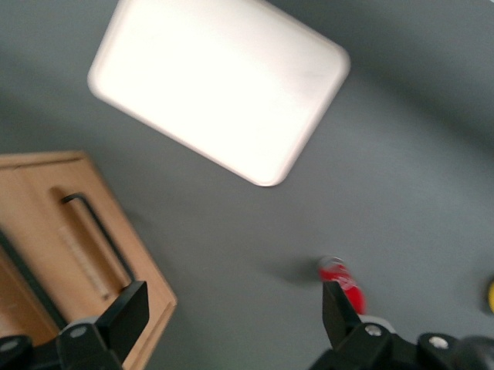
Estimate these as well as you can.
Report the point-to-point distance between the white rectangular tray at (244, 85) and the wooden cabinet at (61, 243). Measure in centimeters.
37.0
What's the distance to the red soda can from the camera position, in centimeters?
53.1
